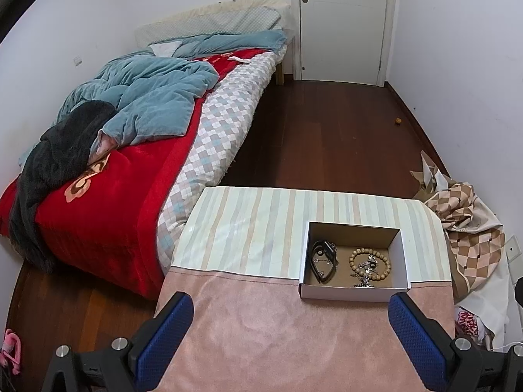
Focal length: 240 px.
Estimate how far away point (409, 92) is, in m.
1.53
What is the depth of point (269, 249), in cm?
46.6
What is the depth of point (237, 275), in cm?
43.5
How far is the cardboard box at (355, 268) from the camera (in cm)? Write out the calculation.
Real span: about 13.5 cm
Edge pixels: (354, 301), (358, 225)
Span in the image = sqrt((358 - 354)^2 + (301 - 225)^2) = 76 px
Depth = focal length * real span / span in the image = 240 * 13.5 / 76 = 42.6 cm
